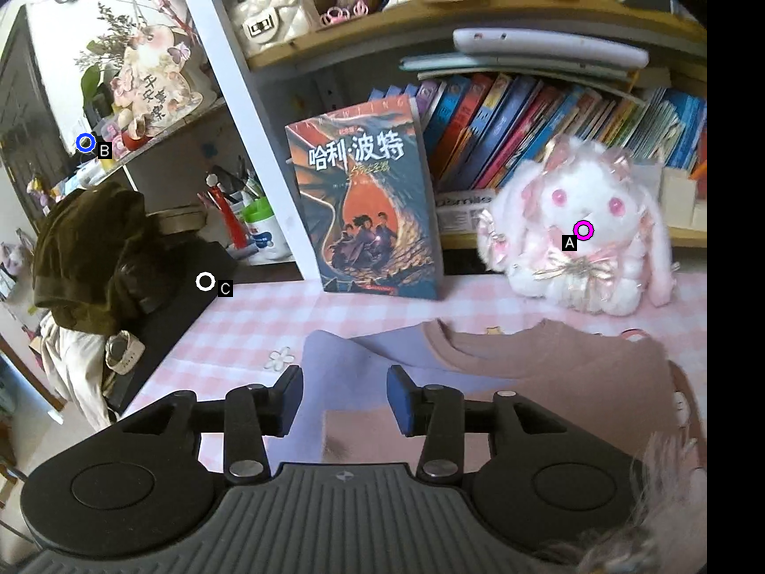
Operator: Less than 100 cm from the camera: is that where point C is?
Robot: yes
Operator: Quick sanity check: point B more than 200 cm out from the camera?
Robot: no
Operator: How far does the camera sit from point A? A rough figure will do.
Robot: 24 cm
